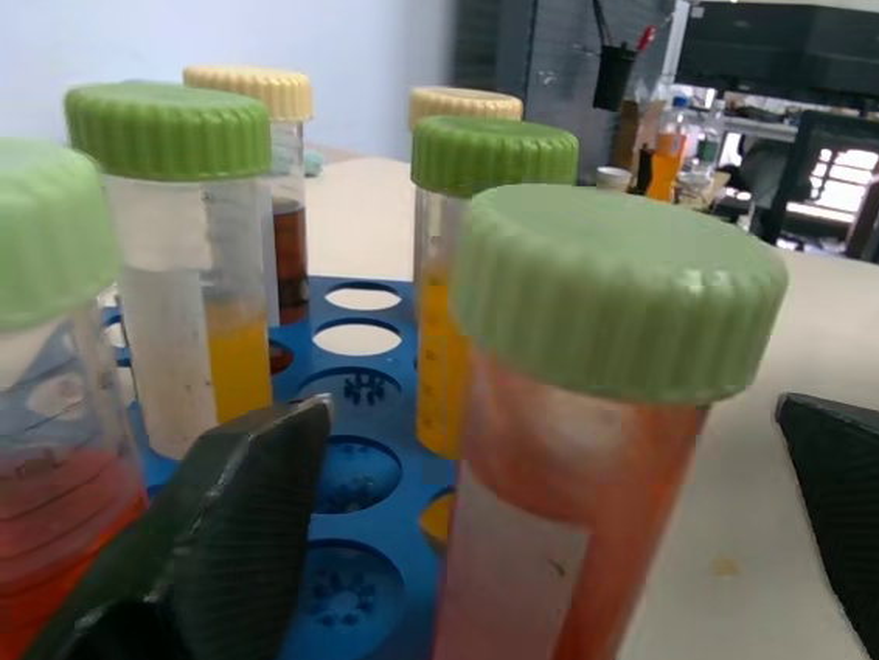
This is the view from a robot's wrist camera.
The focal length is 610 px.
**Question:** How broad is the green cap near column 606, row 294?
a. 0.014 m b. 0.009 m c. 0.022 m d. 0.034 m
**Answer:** d

